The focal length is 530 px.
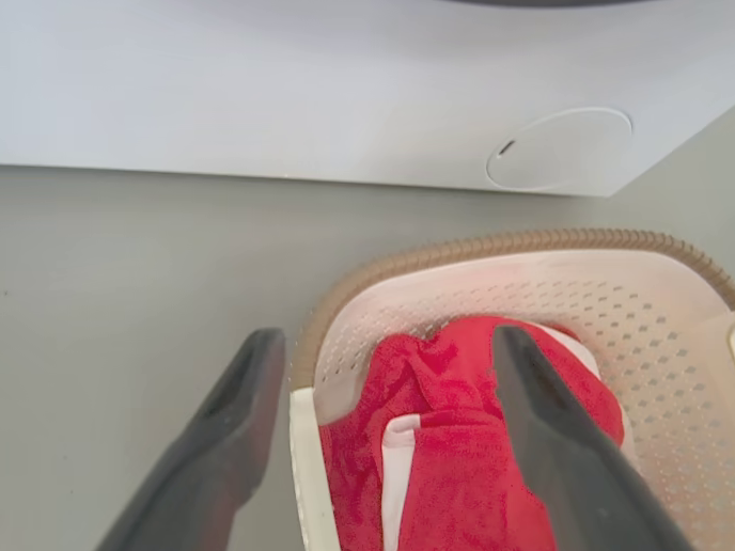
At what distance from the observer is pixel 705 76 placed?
322mm

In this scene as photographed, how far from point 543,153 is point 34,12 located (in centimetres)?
32.1

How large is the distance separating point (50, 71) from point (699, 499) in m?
0.458

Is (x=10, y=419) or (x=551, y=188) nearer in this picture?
(x=10, y=419)

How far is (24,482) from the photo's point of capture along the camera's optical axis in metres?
0.292

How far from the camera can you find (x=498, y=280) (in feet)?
0.989

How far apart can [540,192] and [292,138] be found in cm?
22.6

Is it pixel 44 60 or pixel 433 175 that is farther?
pixel 433 175

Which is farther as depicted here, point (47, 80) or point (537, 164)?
point (537, 164)

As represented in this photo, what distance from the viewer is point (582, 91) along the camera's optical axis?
1.052ft

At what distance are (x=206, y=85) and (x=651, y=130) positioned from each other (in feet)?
1.028

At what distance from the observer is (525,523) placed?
285 millimetres

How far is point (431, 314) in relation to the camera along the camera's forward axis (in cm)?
31.6

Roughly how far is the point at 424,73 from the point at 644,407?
10.97 inches

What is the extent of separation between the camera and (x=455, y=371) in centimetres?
29.7

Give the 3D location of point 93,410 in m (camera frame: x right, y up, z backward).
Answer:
(-0.160, -0.079, -0.312)

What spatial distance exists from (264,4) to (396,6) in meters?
0.061

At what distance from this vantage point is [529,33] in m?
0.266

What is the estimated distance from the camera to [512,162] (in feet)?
1.292

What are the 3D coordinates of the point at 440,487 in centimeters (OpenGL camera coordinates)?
(4.0, -11.7, -28.6)

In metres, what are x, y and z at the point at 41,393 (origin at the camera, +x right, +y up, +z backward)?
(-0.189, -0.069, -0.309)
